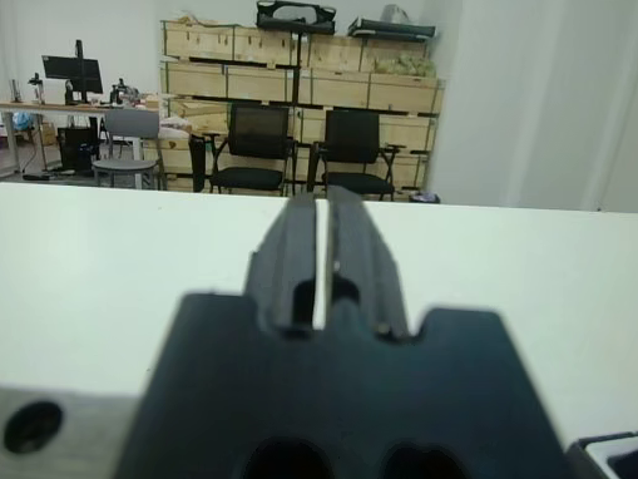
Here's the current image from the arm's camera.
| point [147, 64] depth from viewpoint | 12 feet |
| depth at point [371, 114] | 9 feet |
| point [216, 33] camera depth | 9 feet |
| which nearer point [604, 286] or point [611, 319] | point [611, 319] |
| distance between point [371, 114] and point [69, 251] | 8 feet |
| more distant of point [637, 47] / point [69, 251] | point [637, 47] |
| straight-line distance point [147, 64] to point [604, 286] | 14 feet |
| point [611, 319] to point [637, 47] dist | 9 feet |
